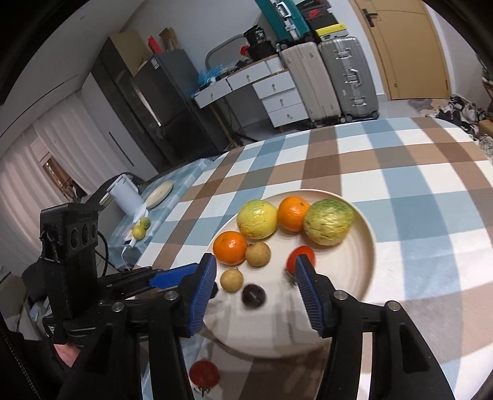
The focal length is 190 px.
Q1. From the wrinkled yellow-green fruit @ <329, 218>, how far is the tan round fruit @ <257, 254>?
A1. about 8.6cm

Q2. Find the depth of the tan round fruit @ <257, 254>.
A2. about 20.5cm

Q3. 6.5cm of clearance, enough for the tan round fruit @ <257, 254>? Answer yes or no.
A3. yes

